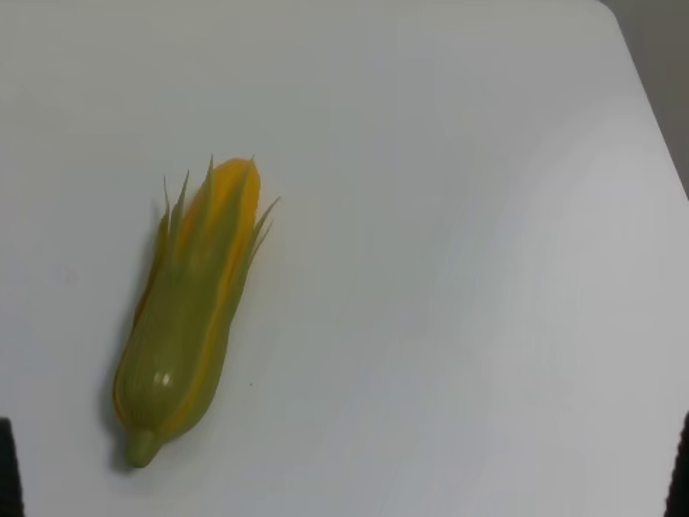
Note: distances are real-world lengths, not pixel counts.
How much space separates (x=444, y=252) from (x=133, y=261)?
188 mm

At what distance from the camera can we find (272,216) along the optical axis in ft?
1.75

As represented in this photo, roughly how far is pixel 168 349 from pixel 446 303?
0.17m

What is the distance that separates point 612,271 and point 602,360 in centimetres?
7.1

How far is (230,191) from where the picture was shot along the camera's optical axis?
1.608 ft

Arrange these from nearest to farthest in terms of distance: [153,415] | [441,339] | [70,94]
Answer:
[153,415] < [441,339] < [70,94]

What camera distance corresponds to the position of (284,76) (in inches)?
24.74

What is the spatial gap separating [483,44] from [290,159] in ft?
0.68

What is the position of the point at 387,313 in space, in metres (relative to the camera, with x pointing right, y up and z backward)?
(0.025, -0.032, -0.492)

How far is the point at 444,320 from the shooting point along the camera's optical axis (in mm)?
493

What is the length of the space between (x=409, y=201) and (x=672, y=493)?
1.483 feet

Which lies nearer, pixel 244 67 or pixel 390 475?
pixel 390 475

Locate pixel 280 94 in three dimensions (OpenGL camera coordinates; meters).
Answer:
(-0.046, 0.118, -0.613)

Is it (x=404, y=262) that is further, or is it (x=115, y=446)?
(x=404, y=262)

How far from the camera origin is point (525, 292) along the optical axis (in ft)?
1.68

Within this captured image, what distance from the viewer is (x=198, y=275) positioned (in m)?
0.44

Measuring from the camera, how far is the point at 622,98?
649mm

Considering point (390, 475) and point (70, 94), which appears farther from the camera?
point (70, 94)

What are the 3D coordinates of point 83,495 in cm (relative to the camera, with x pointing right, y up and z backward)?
(-12.3, -11.2, -40.3)

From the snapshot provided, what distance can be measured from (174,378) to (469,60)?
379mm

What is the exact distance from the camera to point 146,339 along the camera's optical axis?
1.347 ft

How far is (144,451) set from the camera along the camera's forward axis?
0.39 meters

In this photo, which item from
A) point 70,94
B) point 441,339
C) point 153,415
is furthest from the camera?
point 70,94
